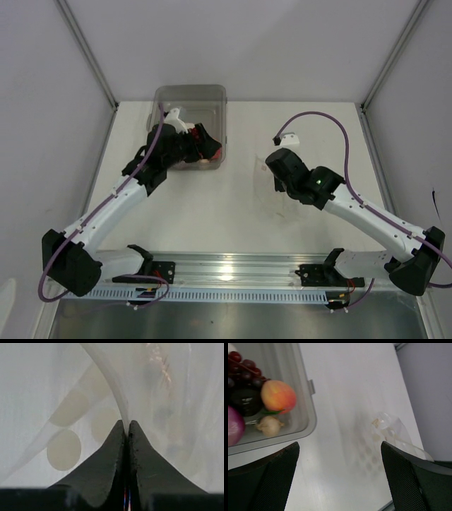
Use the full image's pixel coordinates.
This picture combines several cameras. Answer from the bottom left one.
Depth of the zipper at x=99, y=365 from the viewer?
35.3 cm.
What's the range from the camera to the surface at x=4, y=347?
35.2 cm.
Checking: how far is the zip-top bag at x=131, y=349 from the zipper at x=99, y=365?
4.1 cm.
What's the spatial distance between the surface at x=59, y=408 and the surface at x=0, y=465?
9.3 cm.
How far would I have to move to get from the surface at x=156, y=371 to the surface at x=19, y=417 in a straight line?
16.1 cm.
